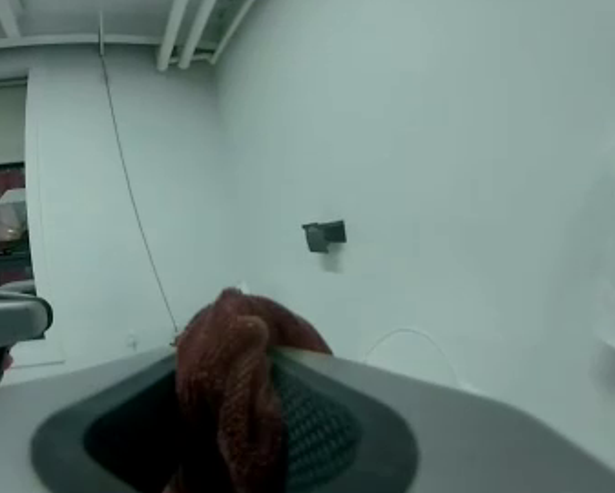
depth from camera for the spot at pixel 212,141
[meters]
~2.04 m
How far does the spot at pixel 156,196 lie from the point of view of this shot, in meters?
~1.78 m
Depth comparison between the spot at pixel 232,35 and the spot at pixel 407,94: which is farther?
the spot at pixel 232,35
